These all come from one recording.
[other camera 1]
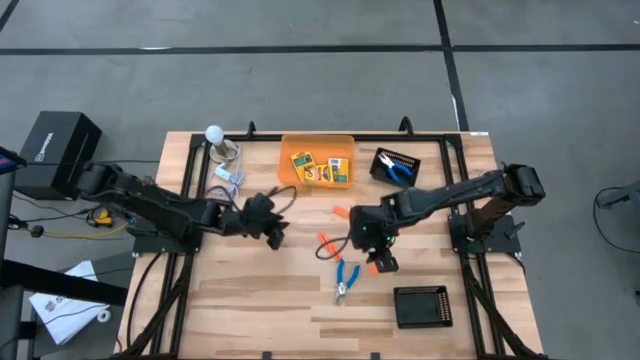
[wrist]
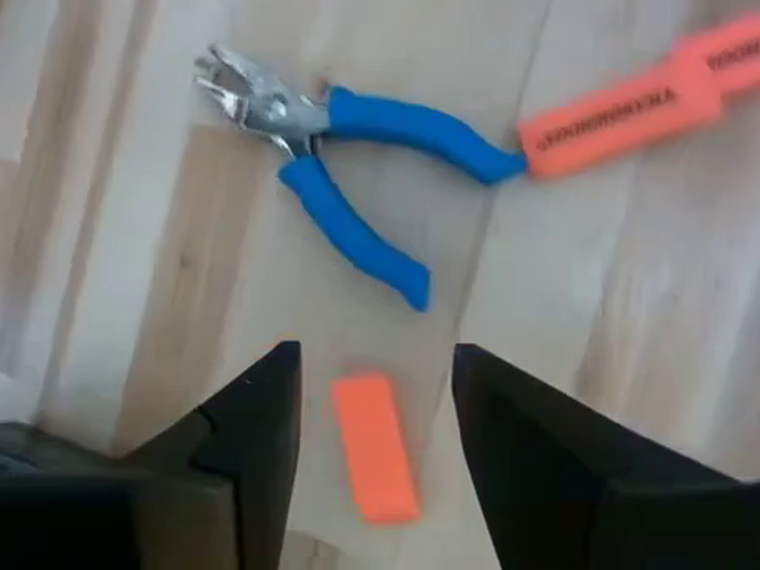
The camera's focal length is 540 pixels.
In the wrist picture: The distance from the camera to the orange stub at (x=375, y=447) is 20.3 cm.
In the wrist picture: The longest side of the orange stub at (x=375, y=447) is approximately 5.8 cm.
